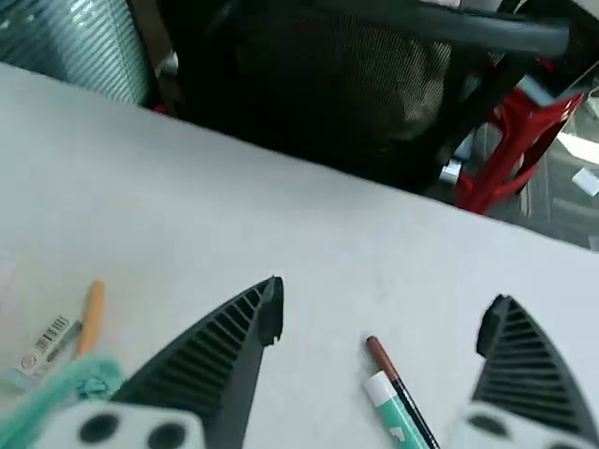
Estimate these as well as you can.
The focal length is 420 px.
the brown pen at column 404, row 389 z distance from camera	363 millimetres
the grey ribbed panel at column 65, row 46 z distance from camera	986 millimetres
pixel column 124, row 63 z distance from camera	1139 millimetres
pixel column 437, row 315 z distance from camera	409 millimetres
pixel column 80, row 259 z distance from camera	393 millimetres
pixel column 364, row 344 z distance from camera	382 millimetres
